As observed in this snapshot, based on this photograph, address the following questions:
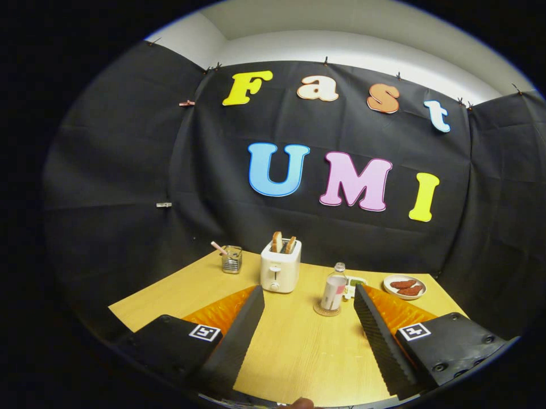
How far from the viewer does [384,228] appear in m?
0.85

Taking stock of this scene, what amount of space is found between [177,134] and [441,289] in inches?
70.41

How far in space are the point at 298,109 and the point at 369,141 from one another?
0.44 meters

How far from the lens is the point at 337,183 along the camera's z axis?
2.915 feet

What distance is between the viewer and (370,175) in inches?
33.44

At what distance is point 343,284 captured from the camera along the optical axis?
45.3cm

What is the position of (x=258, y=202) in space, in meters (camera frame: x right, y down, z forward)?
(-0.077, -0.012, 0.979)

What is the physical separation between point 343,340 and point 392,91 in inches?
56.41

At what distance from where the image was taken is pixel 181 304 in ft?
1.47

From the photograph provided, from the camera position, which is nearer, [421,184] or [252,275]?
[252,275]

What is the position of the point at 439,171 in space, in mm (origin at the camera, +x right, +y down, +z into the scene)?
(961, -245, 756)

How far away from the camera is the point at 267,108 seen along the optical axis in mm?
954

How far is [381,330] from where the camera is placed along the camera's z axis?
0.06 m

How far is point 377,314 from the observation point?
7.7 centimetres

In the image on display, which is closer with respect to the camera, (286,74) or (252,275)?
(252,275)

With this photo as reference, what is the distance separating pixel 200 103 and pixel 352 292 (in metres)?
1.51

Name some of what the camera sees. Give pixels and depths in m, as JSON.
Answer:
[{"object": "plate", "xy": [405, 286], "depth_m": 0.559}, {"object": "coaster", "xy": [326, 312], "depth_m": 0.463}, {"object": "toaster", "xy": [280, 266], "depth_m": 0.571}, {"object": "desk", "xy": [297, 346], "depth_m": 0.323}]

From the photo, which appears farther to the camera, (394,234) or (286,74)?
(286,74)
